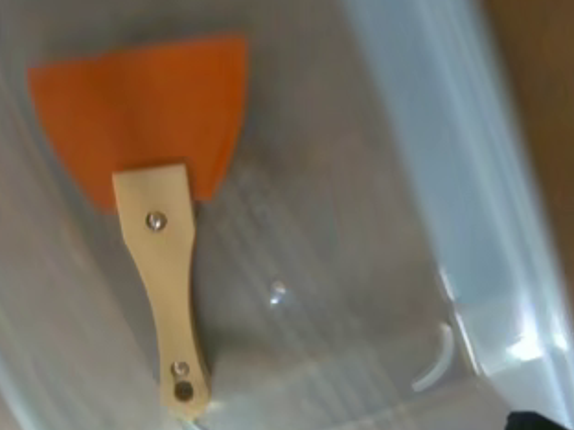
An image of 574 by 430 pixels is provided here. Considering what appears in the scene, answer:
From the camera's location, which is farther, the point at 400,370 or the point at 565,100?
the point at 400,370

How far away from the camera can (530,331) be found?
0.321 metres

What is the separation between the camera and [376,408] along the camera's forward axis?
32.5cm

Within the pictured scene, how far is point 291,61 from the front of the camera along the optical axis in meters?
0.279

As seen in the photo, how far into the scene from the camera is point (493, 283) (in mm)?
312

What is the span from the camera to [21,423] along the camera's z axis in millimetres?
311

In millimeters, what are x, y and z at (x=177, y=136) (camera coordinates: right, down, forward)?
(-49, -35, 261)

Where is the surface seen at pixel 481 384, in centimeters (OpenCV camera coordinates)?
(10.0, 8.9, 32.6)

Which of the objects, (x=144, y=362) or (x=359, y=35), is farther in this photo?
(x=144, y=362)

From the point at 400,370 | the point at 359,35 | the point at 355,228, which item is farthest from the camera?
the point at 400,370

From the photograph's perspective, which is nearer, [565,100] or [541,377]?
[565,100]

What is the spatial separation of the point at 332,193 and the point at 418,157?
44 millimetres

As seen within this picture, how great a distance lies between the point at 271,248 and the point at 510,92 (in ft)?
0.434

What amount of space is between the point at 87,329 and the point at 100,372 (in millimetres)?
25

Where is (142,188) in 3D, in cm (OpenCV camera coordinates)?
(-6.5, -1.2, 26.2)

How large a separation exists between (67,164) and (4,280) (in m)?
0.078

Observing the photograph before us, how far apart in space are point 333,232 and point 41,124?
152 mm

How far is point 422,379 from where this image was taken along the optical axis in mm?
322

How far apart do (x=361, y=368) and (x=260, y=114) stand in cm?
14.2

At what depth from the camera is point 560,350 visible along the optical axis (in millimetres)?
324

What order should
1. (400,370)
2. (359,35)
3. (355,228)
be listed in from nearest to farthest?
(359,35), (355,228), (400,370)

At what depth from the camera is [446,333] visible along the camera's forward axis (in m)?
0.317

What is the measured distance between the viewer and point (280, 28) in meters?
0.275
